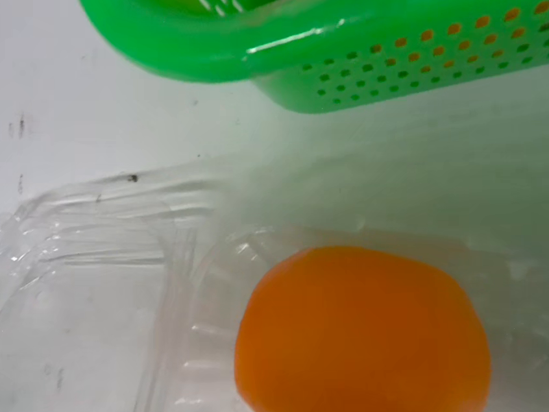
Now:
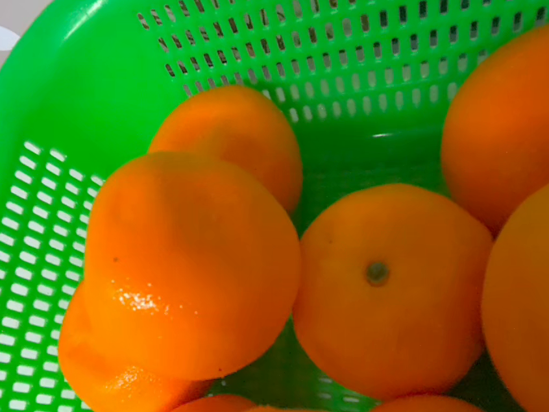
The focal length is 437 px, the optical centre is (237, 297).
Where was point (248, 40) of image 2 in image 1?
out of view
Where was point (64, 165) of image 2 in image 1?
out of view
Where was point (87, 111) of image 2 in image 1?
out of view
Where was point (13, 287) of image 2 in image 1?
out of view
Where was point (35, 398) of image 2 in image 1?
out of view
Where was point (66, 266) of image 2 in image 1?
out of view
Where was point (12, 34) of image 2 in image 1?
out of view
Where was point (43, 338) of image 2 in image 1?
out of view
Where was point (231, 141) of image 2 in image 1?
out of view
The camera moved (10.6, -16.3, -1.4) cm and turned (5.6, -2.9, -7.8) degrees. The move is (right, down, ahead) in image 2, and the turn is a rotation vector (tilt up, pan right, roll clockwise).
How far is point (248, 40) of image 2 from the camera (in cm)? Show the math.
Same point in image 1: out of view, so can't triangulate
Depth ~ 19.4 cm
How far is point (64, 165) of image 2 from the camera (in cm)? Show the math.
Same point in image 1: out of view, so can't triangulate
Depth ~ 21.6 cm
